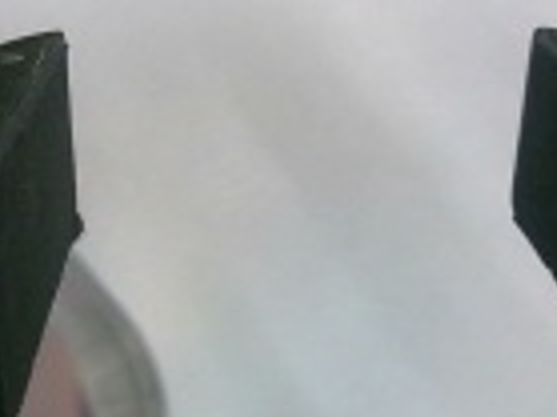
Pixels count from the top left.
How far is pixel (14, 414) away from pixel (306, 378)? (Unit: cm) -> The distance is about 19.5 cm.
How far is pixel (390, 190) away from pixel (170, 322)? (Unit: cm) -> The distance is about 8.6 cm.
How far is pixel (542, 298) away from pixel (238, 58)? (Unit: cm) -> The distance is about 14.6 cm.
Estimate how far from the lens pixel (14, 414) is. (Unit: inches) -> Somewhere near 3.3 in.
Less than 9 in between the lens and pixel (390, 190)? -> No
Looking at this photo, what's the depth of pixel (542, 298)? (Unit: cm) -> 27.0 cm, roughly.
